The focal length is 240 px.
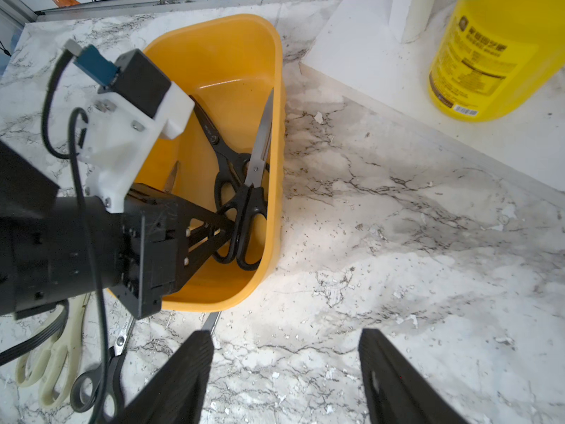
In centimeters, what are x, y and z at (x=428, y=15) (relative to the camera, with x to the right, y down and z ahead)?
(12.8, -16.1, 20.9)

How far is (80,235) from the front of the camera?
11.7cm

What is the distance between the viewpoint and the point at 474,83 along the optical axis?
15.9cm

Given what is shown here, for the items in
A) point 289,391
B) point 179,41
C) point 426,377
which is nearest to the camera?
point 426,377

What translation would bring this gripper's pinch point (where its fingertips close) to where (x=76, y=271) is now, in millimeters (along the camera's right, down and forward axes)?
(-100, -23, 19)

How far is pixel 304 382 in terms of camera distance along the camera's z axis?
20.2 cm

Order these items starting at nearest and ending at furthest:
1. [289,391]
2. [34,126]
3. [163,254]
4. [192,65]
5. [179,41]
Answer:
[163,254] < [289,391] < [179,41] < [192,65] < [34,126]

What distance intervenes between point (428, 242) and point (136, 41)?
0.45 m

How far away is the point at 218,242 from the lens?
196 millimetres

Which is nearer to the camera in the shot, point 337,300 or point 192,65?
point 337,300

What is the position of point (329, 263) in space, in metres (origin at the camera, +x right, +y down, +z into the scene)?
(0.042, 0.044, 0.217)

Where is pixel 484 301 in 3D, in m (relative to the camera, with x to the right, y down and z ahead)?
(0.155, 0.064, 0.185)

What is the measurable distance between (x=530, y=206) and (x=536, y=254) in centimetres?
3.5

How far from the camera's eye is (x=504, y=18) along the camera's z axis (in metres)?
0.12

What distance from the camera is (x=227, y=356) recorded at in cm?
22.2

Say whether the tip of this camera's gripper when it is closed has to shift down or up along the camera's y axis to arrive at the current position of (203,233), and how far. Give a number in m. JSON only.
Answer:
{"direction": "up", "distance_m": 0.034}

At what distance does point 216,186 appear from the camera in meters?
0.25

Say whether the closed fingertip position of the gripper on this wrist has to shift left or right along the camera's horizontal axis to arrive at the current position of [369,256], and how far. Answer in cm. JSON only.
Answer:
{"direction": "right", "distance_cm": 7.7}

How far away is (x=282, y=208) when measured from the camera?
0.24 metres

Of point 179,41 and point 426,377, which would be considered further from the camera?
point 179,41

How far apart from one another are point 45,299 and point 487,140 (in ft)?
0.98

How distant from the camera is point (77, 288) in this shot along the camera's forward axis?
0.12m

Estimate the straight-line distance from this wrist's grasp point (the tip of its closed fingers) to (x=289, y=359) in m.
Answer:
0.13

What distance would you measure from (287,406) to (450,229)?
0.640 feet

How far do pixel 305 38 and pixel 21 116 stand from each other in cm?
46.4

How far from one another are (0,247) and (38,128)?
1.302 ft

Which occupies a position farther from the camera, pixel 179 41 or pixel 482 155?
pixel 179 41
